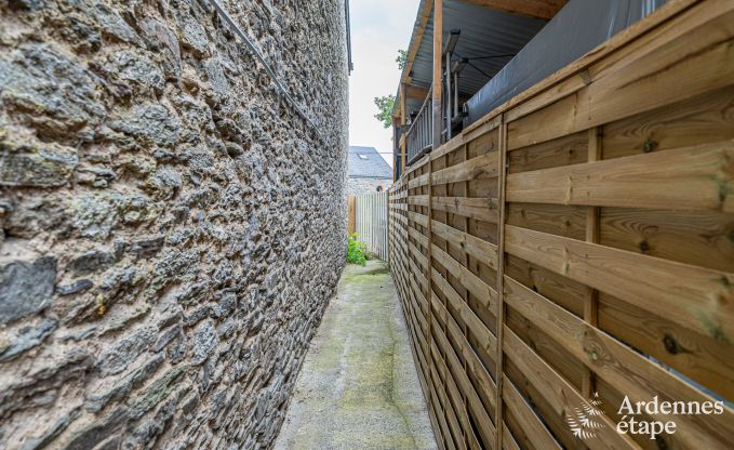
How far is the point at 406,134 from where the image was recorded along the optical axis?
6461 mm

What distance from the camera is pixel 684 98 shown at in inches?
21.8

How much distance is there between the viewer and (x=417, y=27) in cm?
364

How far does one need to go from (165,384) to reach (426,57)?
4.69 meters

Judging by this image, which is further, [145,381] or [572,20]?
[572,20]

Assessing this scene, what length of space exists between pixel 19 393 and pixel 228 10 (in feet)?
5.39

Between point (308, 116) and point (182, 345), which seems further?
point (308, 116)

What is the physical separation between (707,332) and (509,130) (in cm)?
86

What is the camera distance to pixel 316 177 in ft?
13.3

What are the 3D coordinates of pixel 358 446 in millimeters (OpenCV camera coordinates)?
(-59, 1504, 2322)

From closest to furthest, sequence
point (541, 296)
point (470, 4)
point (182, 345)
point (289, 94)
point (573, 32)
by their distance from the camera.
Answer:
point (541, 296)
point (182, 345)
point (573, 32)
point (289, 94)
point (470, 4)

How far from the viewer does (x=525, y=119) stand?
1.10m

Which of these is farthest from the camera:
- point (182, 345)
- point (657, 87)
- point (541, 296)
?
point (182, 345)

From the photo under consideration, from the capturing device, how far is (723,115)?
51cm

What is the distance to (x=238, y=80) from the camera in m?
1.75

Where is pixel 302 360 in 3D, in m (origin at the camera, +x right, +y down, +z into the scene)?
(-0.63, 1.32, 3.31)

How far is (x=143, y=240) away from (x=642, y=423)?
1310mm

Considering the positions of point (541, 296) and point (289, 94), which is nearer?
point (541, 296)

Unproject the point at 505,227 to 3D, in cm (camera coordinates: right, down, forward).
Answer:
(50, 1, 123)

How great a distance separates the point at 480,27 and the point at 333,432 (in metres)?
4.05

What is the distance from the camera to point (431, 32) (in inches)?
152

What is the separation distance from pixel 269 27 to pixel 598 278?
2302 mm

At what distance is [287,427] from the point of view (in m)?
2.51
